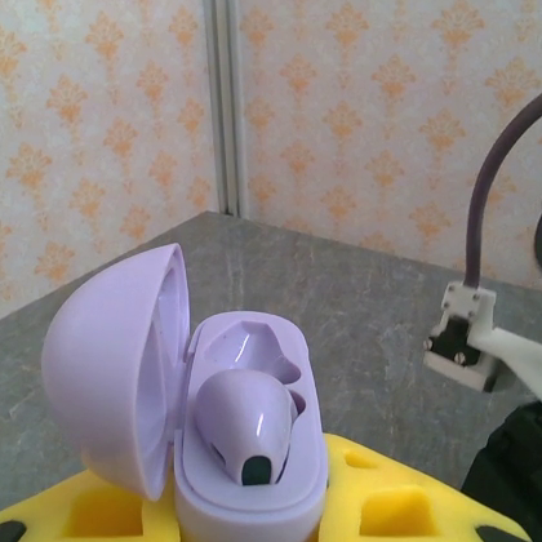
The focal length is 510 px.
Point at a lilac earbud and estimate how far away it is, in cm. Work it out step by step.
Location: (245, 426)
Edge pixels: (243, 369), (243, 485)
Size in pixels = 485 − 369 = 116 px
Physical size ≈ 1.5 cm
Depth = focal length × physical size ÷ size in pixels = 510 × 1.5 ÷ 116 = 6.6 cm
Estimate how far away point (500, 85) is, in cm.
58.8
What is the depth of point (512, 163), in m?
0.614
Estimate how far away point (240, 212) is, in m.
0.890
